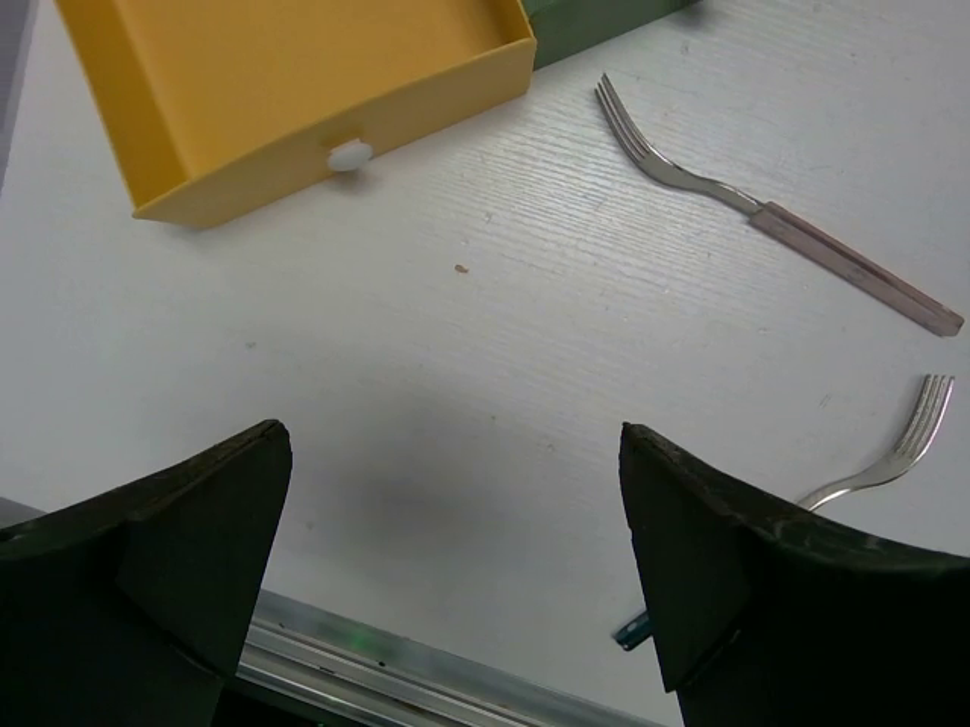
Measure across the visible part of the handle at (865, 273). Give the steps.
True span ≈ 11.6 cm
Endpoints: (758, 211), (959, 329)
Span in the image = √((959 - 758)² + (329 - 211)²) = 233 px
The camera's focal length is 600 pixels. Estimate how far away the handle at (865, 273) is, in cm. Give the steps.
Distance from the camera = focal length · true span / span in the image = 600 · 11.6 / 233 = 29.9 cm
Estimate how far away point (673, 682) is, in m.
0.109
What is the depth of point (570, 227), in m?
0.302
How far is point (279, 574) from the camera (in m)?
0.339
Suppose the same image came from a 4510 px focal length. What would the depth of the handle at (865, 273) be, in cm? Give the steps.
Distance from the camera = focal length · true span / span in the image = 4510 · 11.6 / 233 = 224.5 cm
